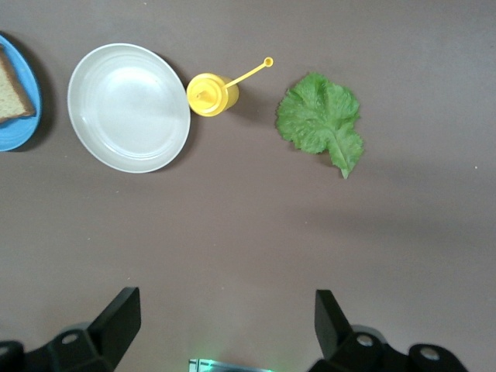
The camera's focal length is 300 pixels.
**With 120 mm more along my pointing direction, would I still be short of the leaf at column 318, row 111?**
Yes.

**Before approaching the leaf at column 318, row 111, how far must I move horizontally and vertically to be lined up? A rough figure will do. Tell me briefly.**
117 mm right and 139 mm up, roughly.

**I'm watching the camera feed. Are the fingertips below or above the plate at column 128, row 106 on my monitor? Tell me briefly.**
The fingertips appear below the plate at column 128, row 106 in the image.

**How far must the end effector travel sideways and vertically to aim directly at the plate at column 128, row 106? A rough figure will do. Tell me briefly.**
184 mm left and 153 mm up should do it.

